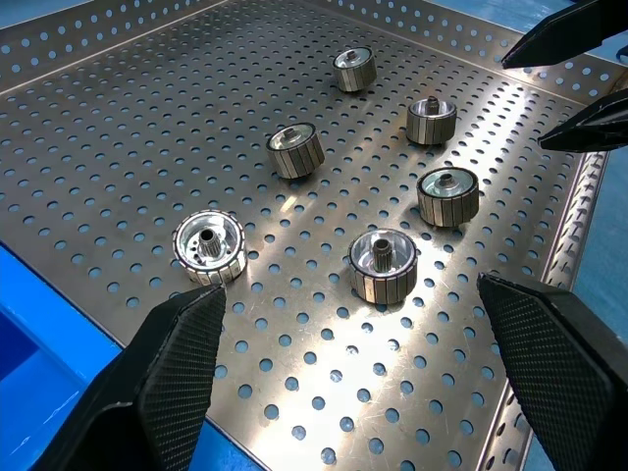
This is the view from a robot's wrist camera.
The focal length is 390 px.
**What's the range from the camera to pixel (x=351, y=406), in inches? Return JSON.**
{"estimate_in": 8.0}

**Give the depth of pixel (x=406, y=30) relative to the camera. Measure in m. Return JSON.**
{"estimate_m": 0.447}

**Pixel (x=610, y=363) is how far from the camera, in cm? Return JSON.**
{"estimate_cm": 6.1}

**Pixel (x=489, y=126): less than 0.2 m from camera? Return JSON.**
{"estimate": false}

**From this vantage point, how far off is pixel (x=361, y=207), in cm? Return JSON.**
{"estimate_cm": 29.4}

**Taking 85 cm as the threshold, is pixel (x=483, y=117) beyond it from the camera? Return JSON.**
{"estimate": false}

